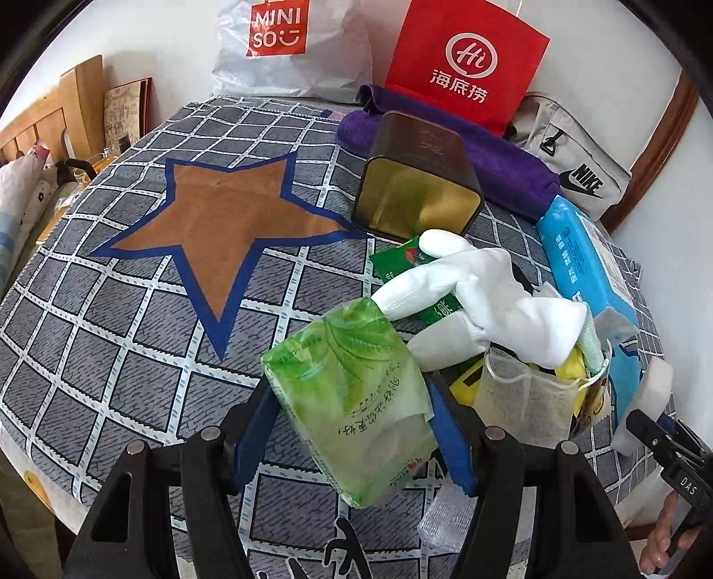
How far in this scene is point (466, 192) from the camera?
14.9 centimetres

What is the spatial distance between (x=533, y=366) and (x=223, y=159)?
0.287 meters

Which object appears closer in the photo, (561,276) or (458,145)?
(458,145)

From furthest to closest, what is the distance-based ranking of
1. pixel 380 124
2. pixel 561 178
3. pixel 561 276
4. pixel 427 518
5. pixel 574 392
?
pixel 561 178, pixel 561 276, pixel 380 124, pixel 574 392, pixel 427 518

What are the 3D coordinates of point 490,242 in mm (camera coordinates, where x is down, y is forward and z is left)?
(-63, 229, -130)

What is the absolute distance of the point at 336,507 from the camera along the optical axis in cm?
10.0

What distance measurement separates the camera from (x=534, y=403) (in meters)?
0.117

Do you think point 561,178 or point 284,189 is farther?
point 561,178

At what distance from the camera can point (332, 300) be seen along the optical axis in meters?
0.153

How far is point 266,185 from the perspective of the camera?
7.58 inches

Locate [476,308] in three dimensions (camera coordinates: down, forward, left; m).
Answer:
(0.000, 0.117, -0.057)

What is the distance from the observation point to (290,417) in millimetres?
93

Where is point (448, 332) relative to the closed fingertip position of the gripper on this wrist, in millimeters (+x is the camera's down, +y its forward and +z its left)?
(-23, 3, -49)

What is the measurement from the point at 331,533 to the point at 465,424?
79 millimetres

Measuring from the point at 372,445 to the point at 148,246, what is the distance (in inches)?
7.02

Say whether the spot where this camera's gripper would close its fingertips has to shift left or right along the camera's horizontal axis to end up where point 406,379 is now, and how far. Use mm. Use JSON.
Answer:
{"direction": "right", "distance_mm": 22}

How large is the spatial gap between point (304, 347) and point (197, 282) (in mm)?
87

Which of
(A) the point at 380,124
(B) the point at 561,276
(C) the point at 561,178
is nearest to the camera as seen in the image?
(A) the point at 380,124

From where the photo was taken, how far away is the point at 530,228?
26.8 centimetres

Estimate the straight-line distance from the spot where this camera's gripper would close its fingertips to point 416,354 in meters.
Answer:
0.035

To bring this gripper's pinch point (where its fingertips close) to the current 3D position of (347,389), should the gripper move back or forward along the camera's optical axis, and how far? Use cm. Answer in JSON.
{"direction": "back", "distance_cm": 3.3}

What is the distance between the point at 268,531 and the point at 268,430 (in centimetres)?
5.3

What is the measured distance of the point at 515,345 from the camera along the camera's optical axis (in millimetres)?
117

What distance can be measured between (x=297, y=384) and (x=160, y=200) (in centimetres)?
18.6

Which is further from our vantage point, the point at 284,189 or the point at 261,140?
the point at 261,140

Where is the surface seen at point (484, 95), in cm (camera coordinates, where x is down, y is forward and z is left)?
(-35.1, 30.5, -21.6)

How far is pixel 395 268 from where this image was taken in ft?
0.540
